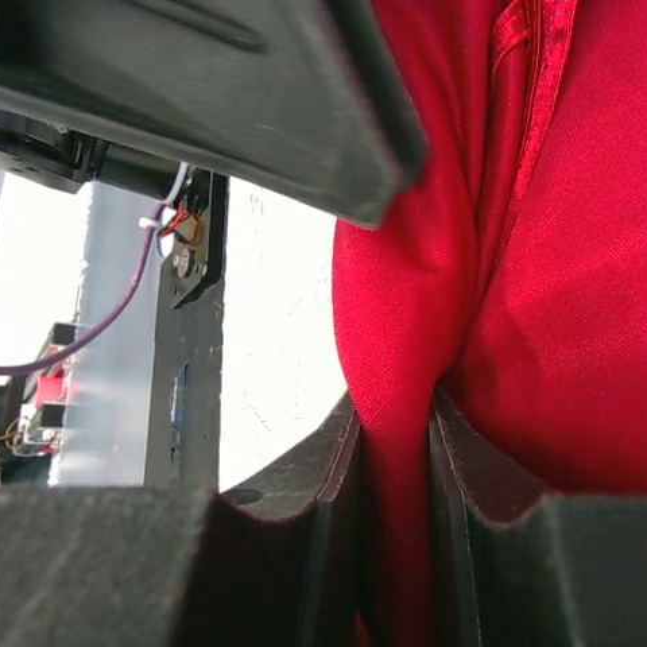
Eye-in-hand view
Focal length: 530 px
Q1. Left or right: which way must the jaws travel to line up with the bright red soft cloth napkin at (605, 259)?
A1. right

